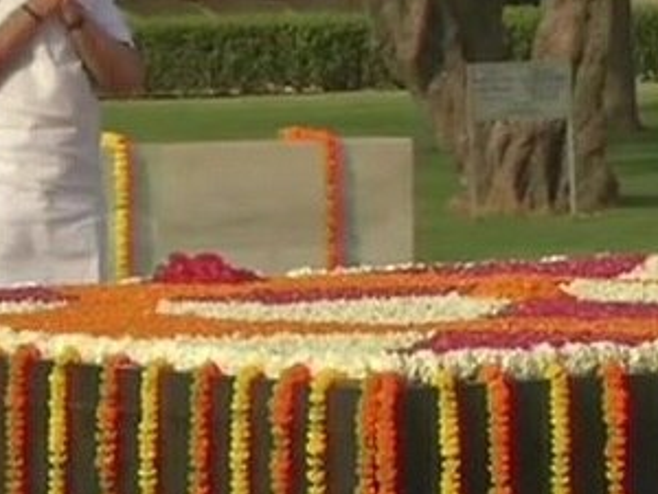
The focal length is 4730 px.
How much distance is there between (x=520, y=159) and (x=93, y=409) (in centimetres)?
1403

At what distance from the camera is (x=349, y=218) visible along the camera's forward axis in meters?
13.2

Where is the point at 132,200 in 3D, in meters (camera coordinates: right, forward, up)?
(-0.54, 12.96, 0.13)

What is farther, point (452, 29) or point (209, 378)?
point (452, 29)

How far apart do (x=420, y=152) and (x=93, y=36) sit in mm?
17601

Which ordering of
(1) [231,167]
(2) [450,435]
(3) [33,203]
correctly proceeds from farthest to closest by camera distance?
(1) [231,167], (3) [33,203], (2) [450,435]

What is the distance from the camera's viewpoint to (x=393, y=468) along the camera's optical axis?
350 inches

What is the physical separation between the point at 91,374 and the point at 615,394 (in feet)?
3.60

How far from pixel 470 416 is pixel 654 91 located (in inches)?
1117

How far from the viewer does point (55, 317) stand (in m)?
9.99

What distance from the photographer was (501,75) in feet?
75.9

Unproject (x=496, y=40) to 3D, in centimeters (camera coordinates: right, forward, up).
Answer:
(85, 2403, 105)

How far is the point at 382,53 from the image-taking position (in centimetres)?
2450

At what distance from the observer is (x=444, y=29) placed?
2378cm

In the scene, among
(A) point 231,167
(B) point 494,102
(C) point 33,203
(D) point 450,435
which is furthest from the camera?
(B) point 494,102

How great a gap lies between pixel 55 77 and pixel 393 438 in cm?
227

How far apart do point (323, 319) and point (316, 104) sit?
24.2m

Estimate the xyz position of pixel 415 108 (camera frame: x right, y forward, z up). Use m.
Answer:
(0.60, 32.63, 0.95)

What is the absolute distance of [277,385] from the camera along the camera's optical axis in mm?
9086

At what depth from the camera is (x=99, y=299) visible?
1042 cm

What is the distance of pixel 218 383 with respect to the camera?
923cm

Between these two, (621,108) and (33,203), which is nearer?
(33,203)

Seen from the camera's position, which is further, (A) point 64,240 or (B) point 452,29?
(B) point 452,29
